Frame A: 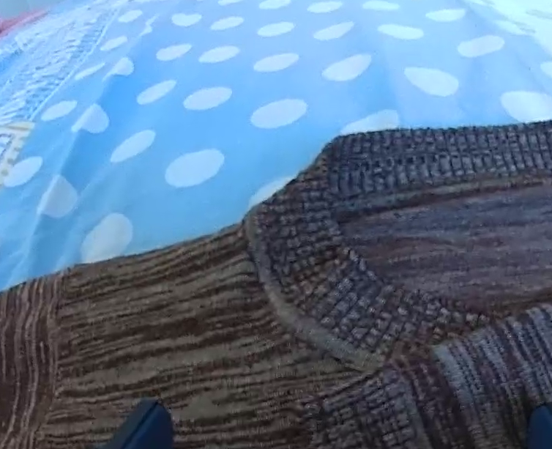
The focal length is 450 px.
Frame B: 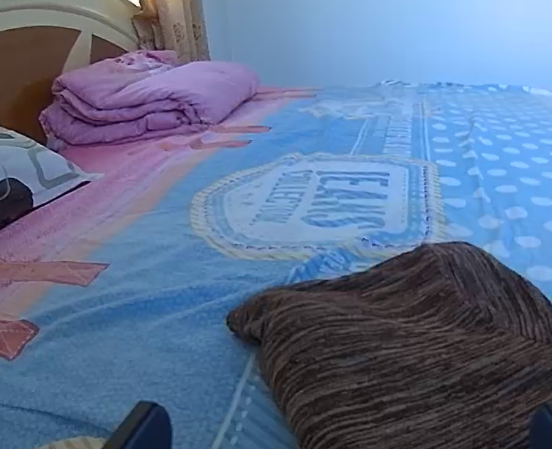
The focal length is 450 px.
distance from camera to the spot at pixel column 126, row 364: 31.1 centimeters.
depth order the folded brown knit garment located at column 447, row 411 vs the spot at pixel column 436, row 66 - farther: The spot at pixel column 436, row 66.
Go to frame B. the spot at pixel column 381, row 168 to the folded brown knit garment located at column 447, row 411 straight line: 47.3 centimeters.
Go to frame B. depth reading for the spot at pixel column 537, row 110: 99.2 centimeters.
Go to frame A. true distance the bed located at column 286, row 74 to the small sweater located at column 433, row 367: 21.5 centimeters.
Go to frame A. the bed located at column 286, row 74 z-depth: 27.5 centimeters.
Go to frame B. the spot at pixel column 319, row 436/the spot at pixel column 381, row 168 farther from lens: The spot at pixel column 381, row 168.
